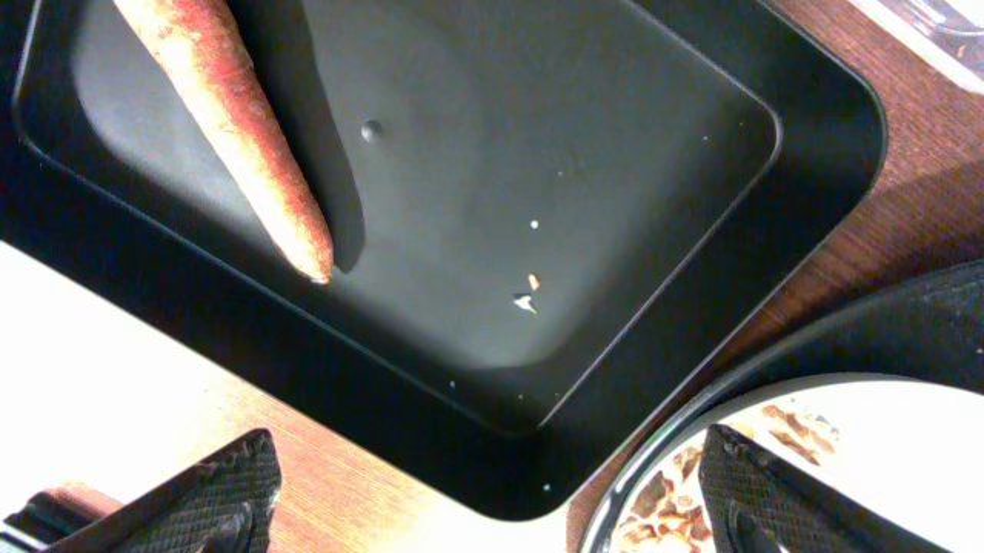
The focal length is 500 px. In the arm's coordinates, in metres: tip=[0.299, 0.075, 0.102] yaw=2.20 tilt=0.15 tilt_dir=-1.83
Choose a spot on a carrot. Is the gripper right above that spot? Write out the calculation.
Carrot: at (186, 29)
Where the gripper would land: (519, 272)
Offset right in the picture: about -0.099 m
Offset up in the picture: about 0.083 m
Picture right, in the arm's axes = (cos(yaw), sin(yaw)) = (cos(2.20), sin(2.20)) = (-0.589, 0.808)
Picture up, in the arm's axes = (-sin(yaw), cos(yaw)) = (-0.808, -0.589)
Move = offset right * picture right + offset up * picture up = -0.099 * (-0.589, 0.808) + 0.083 * (-0.808, -0.589) = (-0.009, -0.129) m
Goal = tip + move = (0.299, 0.075) + (-0.009, -0.129) = (0.290, -0.054) m
Distance to move = sqrt((-0.009)^2 + (-0.129)^2) = 0.129 m
Lined up (within 0.02 m)? 0.129 >= 0.02, so no
